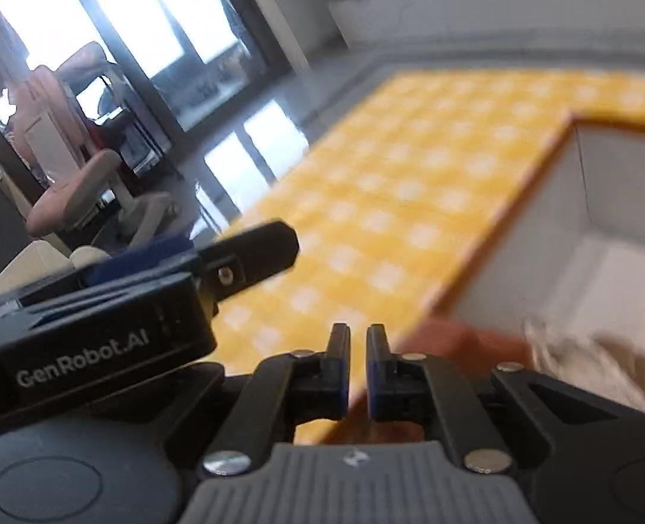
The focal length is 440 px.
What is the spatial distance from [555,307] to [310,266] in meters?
0.248

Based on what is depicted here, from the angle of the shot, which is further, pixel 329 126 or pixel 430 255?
pixel 329 126

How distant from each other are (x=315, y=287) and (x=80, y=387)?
0.351 meters

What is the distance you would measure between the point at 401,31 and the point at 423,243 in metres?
2.017

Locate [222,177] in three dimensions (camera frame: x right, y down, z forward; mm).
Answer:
(-427, -352, 1828)

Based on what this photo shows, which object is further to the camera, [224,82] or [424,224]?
[224,82]

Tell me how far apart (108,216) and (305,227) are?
1749 mm

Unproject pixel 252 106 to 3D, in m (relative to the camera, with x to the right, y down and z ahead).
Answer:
(-0.402, -0.865, 2.368)

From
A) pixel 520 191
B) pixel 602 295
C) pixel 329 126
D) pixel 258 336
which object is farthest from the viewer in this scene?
pixel 329 126

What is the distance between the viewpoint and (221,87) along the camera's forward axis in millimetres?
2440

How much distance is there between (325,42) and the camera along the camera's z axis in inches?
95.60

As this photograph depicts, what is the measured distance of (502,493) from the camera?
5.0 cm

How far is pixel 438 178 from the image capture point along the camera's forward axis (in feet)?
1.463

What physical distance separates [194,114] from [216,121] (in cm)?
13.0

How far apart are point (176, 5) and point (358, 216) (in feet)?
7.558

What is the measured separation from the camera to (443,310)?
8.18 inches

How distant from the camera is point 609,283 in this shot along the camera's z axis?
0.267 m

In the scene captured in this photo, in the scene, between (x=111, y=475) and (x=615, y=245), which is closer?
(x=111, y=475)

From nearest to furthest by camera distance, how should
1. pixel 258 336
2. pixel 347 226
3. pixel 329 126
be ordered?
pixel 258 336, pixel 347 226, pixel 329 126

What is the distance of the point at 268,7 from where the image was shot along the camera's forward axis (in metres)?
2.207

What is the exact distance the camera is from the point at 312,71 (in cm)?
229.4

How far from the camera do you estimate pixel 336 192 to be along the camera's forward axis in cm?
52.4

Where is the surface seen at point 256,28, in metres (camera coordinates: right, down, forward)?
(-0.409, -1.358, 2.337)
